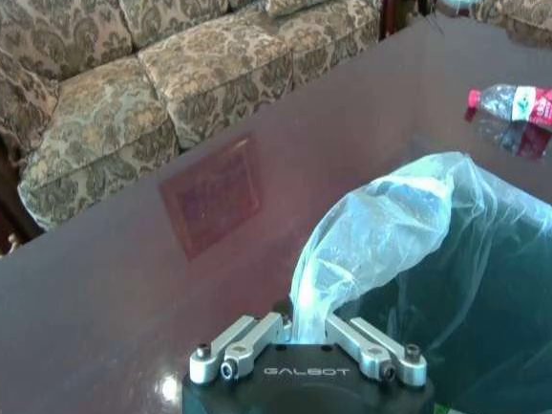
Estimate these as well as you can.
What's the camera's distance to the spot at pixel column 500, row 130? 0.738 m
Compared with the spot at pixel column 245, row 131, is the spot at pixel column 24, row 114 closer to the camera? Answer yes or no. no
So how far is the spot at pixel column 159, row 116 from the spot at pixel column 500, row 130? 1.075 m
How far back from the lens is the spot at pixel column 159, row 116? 1.167 m
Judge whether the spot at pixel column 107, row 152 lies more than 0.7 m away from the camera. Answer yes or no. yes
